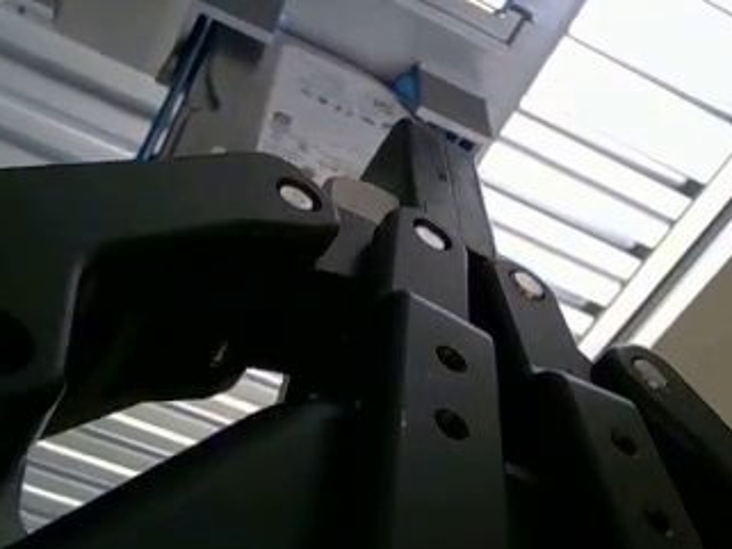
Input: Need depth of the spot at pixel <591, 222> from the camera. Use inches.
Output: 16 inches
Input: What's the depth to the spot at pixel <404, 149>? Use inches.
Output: 6 inches
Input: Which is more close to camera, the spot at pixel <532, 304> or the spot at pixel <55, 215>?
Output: the spot at pixel <55, 215>
